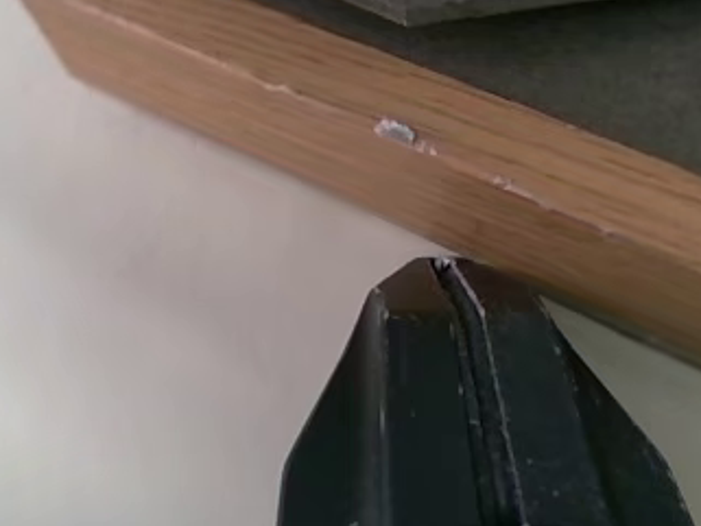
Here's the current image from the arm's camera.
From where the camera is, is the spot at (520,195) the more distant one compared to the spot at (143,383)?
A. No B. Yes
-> A. No
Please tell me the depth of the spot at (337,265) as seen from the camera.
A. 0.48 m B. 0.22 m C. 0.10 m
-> C. 0.10 m
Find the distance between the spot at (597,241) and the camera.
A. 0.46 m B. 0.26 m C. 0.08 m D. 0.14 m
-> C. 0.08 m
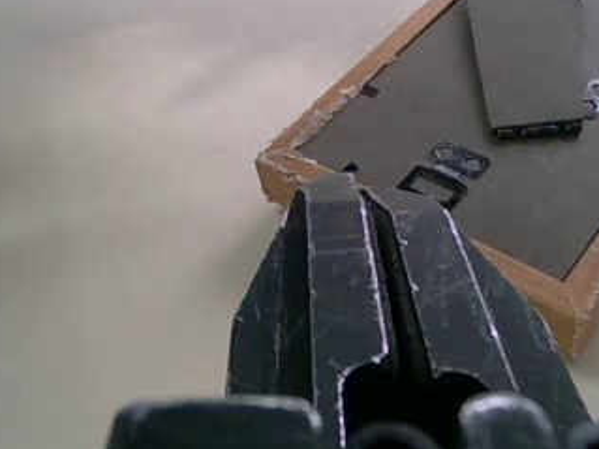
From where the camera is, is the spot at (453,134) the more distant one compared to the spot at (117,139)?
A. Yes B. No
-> B. No
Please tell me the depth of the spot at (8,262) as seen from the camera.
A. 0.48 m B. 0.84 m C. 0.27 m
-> C. 0.27 m
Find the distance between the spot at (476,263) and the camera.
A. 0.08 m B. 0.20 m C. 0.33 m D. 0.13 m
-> A. 0.08 m
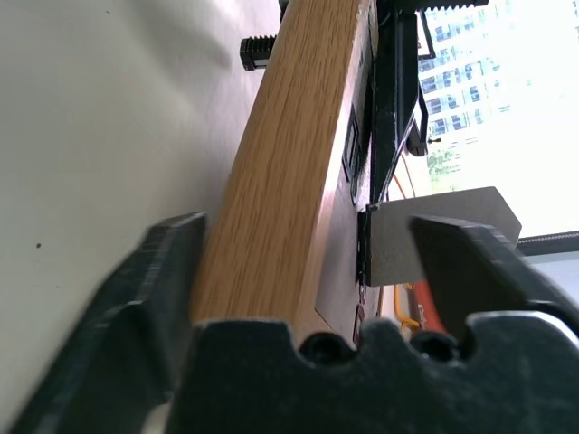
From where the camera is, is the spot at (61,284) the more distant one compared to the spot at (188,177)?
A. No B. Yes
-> A. No
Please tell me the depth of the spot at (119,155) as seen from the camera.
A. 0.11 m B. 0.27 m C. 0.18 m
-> A. 0.11 m
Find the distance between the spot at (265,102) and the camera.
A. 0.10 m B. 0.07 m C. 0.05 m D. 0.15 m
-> A. 0.10 m
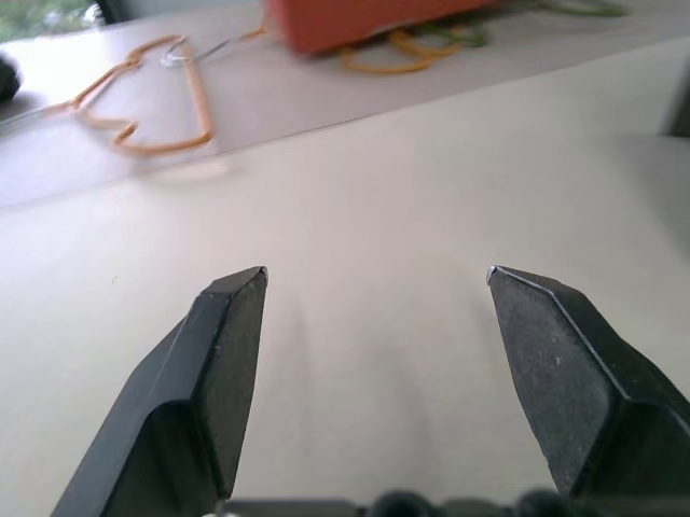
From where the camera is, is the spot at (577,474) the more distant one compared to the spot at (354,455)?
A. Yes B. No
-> B. No
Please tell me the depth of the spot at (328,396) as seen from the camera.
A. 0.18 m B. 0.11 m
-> B. 0.11 m
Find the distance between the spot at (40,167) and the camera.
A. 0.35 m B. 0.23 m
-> B. 0.23 m
